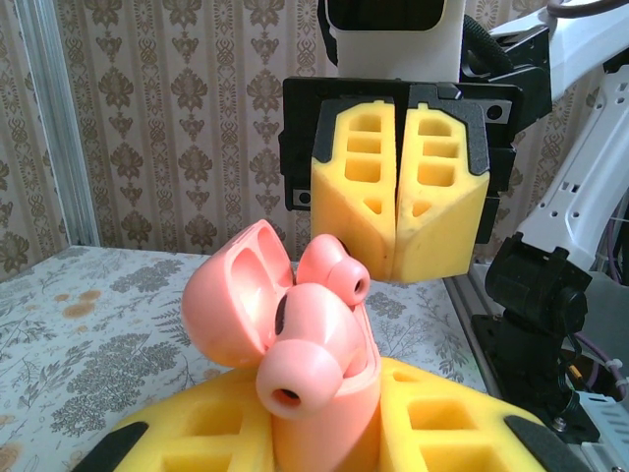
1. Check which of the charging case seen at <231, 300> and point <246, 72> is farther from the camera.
Farther: point <246, 72>
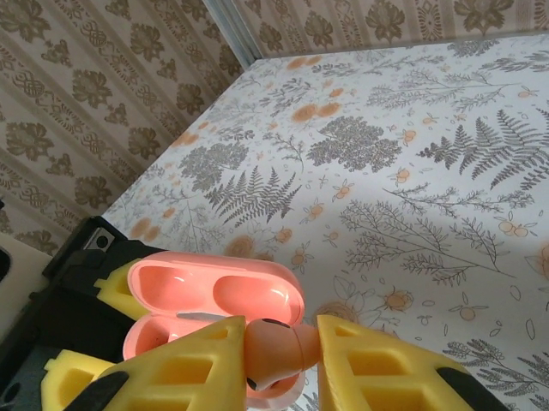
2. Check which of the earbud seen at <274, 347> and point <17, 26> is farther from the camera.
Farther: point <17, 26>
